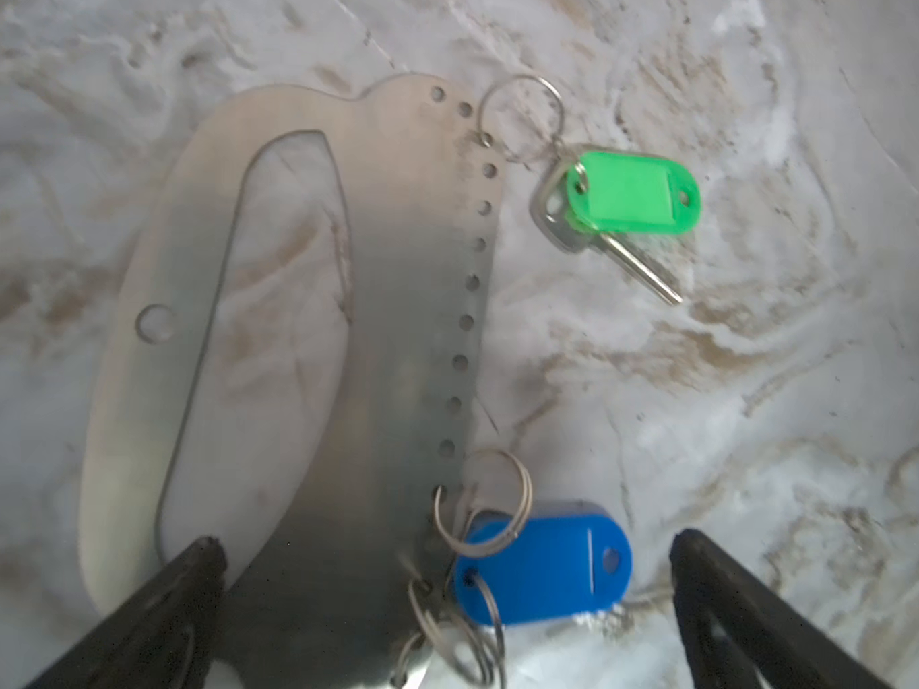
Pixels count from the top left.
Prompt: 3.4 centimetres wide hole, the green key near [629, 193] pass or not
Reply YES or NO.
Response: YES

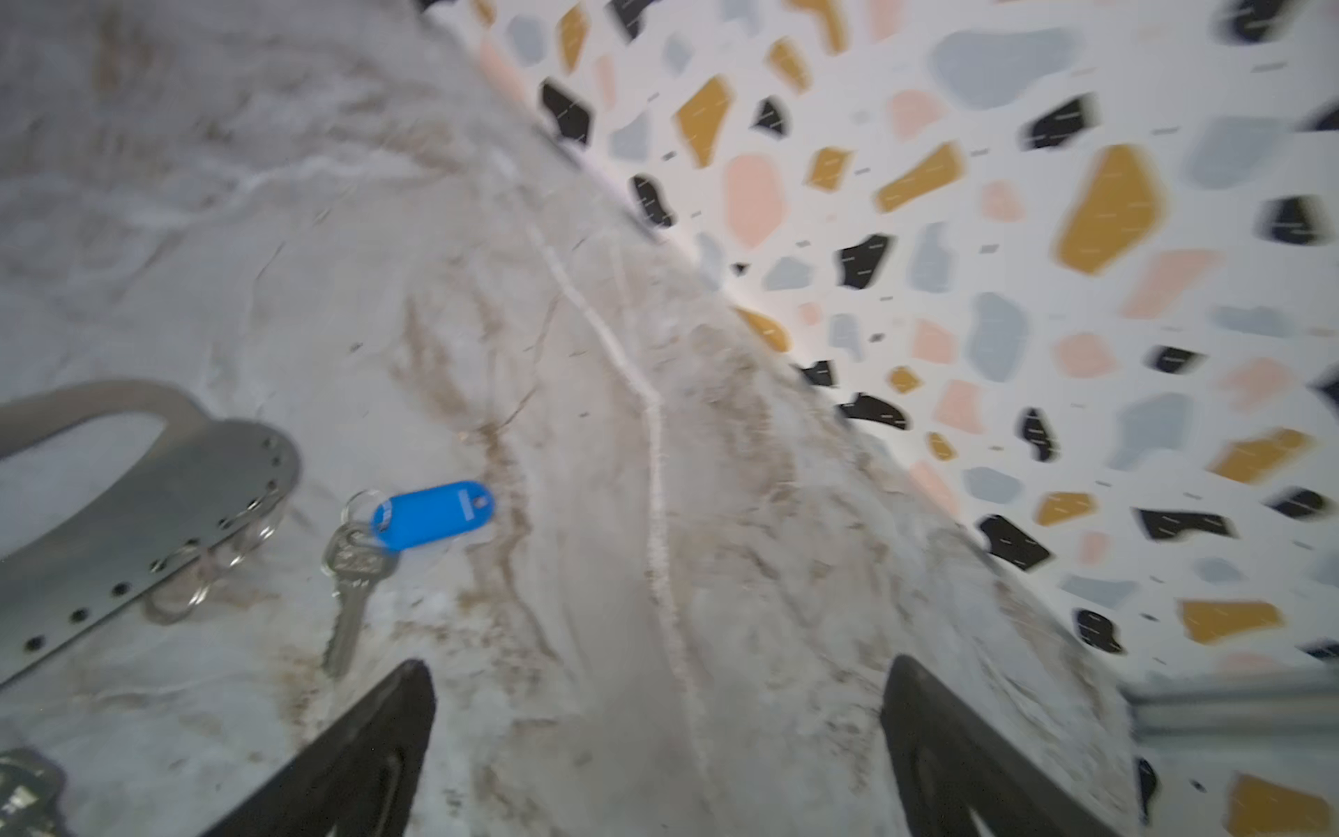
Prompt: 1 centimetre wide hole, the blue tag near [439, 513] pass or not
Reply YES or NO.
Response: NO

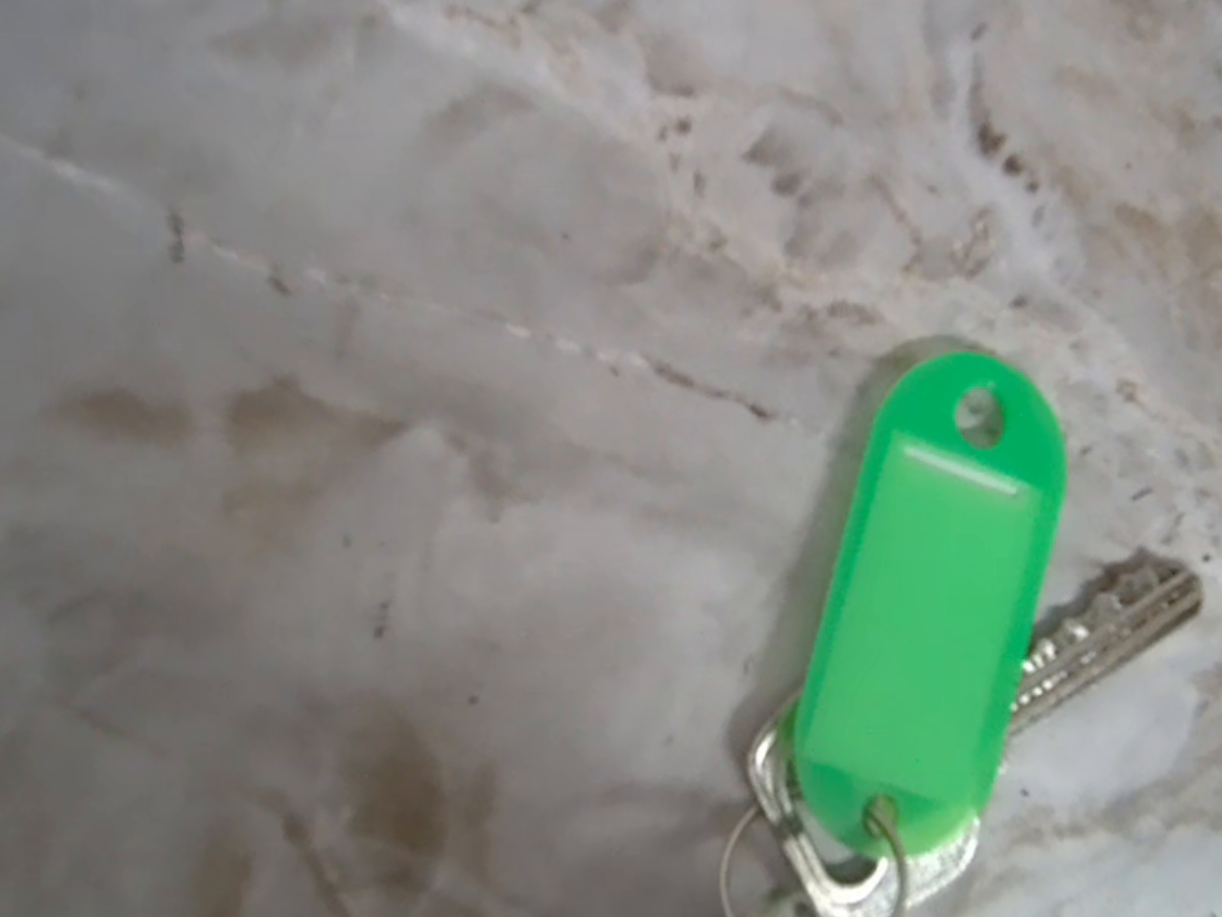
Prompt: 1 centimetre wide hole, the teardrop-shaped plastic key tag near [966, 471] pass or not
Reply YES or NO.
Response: NO

